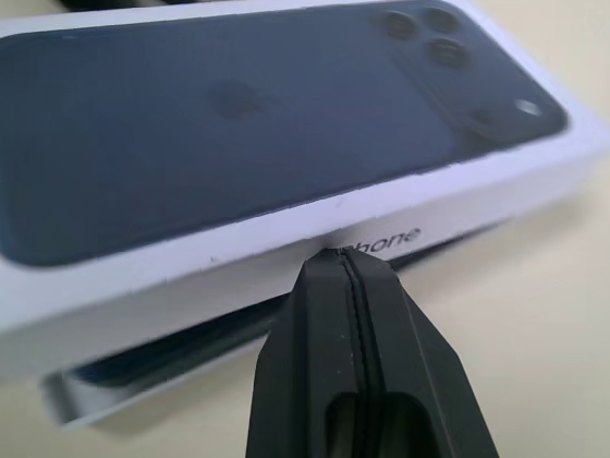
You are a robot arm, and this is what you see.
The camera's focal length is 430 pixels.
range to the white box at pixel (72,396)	0.120 meters
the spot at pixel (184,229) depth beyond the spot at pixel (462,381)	0.024 meters
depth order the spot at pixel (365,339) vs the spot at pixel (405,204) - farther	The spot at pixel (405,204)
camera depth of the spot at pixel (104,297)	0.077 meters
